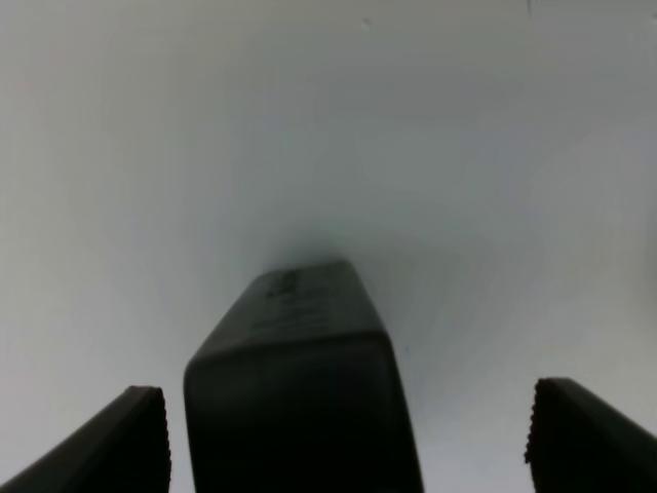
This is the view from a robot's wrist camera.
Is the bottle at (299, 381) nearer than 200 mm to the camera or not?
yes
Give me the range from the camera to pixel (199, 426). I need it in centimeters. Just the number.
10.0
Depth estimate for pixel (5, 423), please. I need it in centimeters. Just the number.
17.7
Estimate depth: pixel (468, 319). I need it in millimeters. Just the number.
176
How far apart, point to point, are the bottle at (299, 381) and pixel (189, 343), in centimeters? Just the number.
8.3
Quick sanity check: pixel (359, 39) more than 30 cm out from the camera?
no
